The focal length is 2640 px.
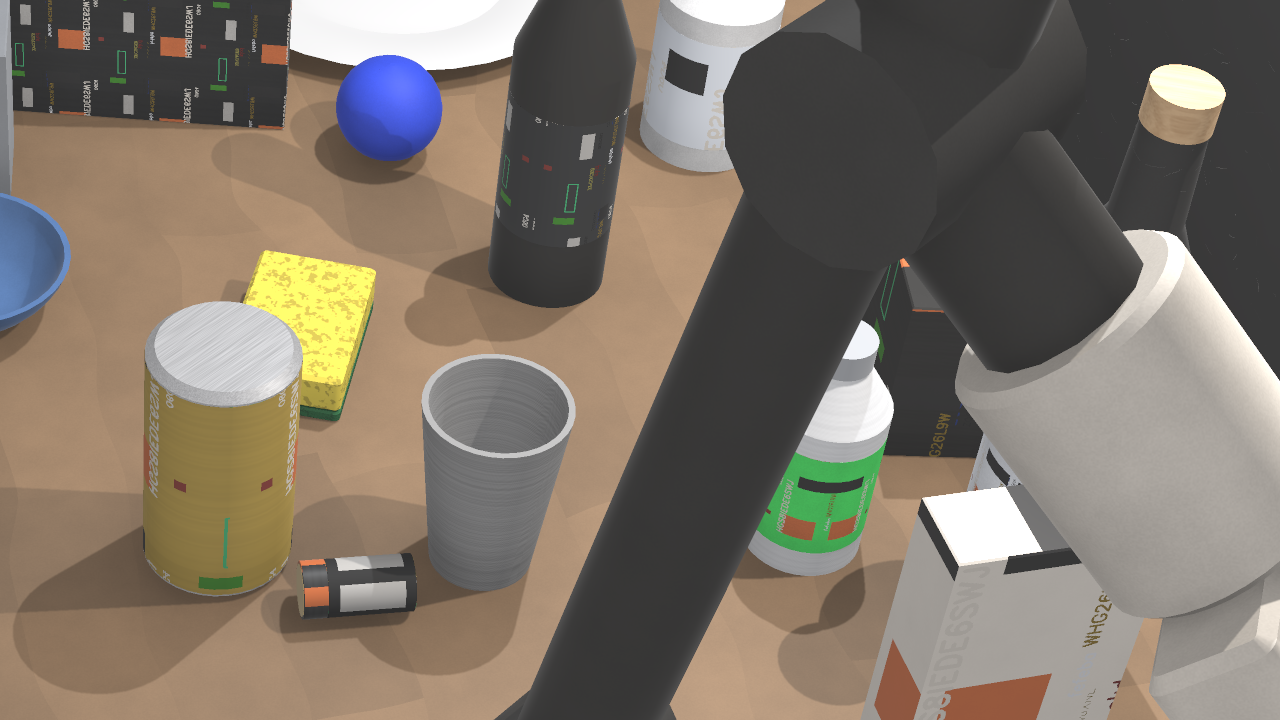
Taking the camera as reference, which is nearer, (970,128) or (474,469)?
(970,128)

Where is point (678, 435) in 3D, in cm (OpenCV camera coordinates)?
(1.2, 2.4, 82.4)

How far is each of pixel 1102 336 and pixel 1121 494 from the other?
0.137 ft

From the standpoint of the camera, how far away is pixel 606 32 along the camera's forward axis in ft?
4.110

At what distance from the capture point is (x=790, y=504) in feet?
3.937

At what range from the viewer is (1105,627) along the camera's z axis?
1047mm

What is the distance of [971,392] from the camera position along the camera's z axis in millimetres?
670

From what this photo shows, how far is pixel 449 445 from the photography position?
112.9 centimetres

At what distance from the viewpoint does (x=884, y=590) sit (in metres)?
1.226

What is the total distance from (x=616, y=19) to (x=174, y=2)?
10.26 inches

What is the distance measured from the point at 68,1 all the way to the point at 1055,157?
83.5 cm

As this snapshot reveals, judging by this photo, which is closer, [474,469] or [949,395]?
[474,469]

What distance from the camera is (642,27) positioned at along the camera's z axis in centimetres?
155.2

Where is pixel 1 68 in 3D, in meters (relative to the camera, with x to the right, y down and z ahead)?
(-0.314, -0.144, 1.300)

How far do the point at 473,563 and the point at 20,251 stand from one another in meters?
0.306

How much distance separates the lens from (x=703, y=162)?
144.8 centimetres

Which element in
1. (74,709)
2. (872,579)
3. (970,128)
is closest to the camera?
(970,128)
